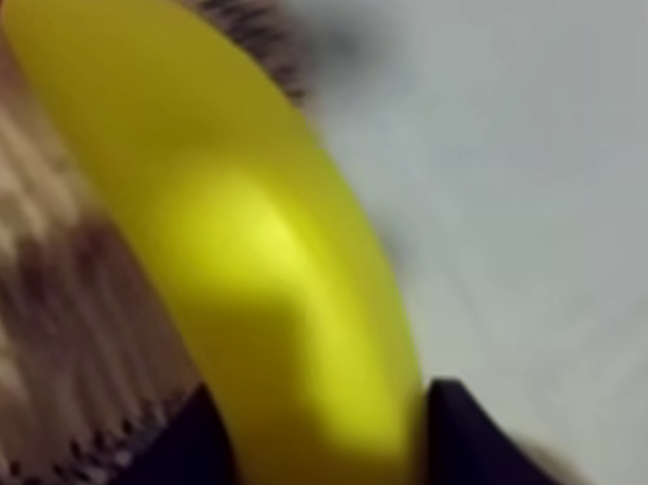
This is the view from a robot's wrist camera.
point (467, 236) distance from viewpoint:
34.8 cm
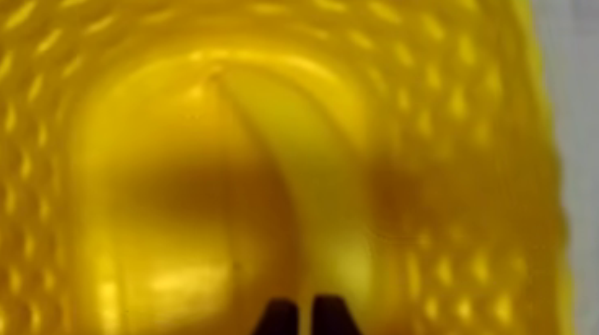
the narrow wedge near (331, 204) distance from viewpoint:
25.5 cm
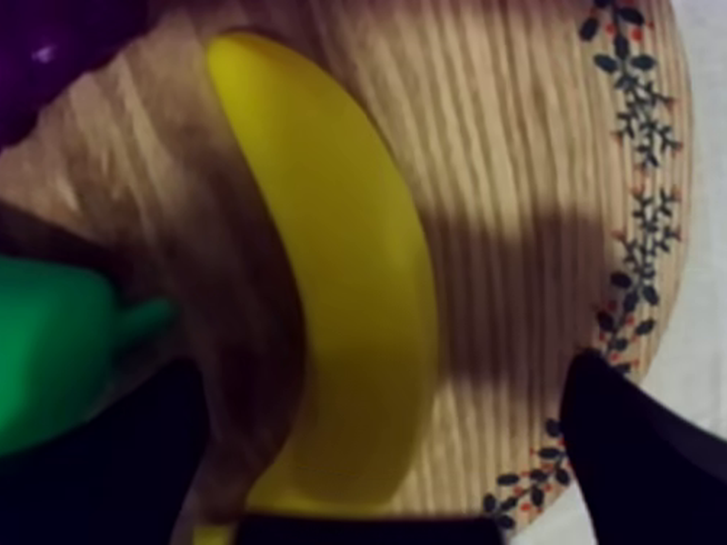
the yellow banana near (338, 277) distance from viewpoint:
11.2 cm
